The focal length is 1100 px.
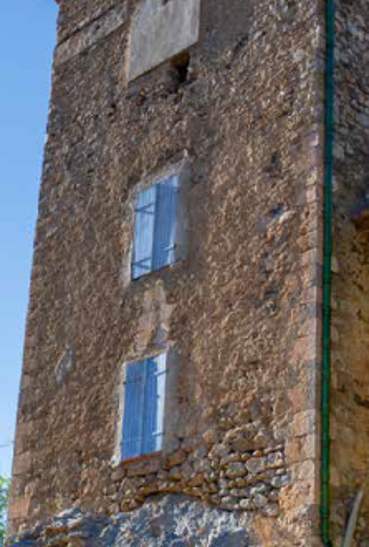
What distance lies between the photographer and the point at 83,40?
16.0 metres

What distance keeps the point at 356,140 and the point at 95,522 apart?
5.02 meters

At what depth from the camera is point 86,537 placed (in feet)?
38.8

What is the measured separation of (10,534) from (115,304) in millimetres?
3104

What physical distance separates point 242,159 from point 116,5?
4185mm

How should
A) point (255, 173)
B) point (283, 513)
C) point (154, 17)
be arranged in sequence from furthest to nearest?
point (154, 17) > point (255, 173) > point (283, 513)

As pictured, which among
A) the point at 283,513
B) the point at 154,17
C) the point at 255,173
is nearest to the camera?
the point at 283,513

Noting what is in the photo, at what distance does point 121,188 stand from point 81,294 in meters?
1.42

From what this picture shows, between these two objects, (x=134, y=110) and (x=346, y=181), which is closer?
(x=346, y=181)

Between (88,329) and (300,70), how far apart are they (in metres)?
3.90

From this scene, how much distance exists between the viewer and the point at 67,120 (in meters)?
15.6

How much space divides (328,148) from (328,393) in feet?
8.76

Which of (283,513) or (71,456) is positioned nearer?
(283,513)

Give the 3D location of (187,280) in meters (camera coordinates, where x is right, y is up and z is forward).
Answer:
(0.03, -0.09, 12.53)

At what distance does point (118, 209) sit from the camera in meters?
14.0

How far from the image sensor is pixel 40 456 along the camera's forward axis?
13430mm

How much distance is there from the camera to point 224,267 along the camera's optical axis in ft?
39.9

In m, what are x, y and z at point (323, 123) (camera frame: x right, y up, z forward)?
(1.43, 1.54, 11.96)

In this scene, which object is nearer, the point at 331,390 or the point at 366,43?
the point at 331,390

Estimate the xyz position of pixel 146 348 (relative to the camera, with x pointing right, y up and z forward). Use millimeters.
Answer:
(-434, -860, 12621)

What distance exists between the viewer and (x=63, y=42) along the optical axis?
16.5m

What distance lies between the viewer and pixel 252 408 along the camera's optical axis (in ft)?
36.8

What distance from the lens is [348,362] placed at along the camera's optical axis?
11203mm
